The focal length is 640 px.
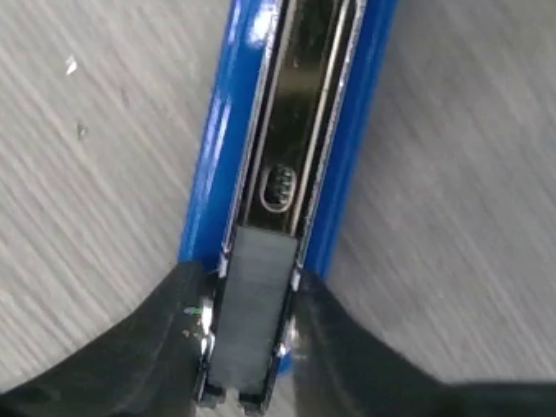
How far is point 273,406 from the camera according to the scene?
0.574 ft

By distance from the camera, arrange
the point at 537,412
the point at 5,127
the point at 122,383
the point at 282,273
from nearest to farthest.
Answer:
the point at 537,412 < the point at 122,383 < the point at 282,273 < the point at 5,127

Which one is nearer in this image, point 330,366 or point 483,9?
point 330,366

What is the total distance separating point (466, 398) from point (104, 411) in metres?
0.04

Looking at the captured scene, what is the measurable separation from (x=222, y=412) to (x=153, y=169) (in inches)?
2.78

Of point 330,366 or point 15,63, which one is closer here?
point 330,366

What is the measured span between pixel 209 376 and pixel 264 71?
0.06m

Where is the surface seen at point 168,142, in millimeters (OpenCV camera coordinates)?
(-26, -16, 153)

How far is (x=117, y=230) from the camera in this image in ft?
0.53

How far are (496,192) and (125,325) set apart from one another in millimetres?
94

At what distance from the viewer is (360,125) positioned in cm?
12.8

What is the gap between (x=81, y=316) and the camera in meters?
0.17

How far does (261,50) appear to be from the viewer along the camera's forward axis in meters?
0.12

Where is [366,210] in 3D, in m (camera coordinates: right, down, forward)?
(0.021, 0.001, 0.156)

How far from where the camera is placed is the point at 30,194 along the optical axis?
0.16m

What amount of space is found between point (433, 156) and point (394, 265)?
0.03m

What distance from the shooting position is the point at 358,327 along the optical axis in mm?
104

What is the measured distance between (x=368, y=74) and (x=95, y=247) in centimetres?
8.2

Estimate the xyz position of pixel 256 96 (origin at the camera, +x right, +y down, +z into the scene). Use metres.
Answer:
(-0.004, -0.021, 0.121)

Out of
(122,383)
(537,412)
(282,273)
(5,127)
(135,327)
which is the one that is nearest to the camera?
(537,412)

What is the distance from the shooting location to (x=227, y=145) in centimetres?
12.7

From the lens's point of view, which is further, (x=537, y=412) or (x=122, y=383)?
(x=122, y=383)

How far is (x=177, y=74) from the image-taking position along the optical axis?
0.483ft
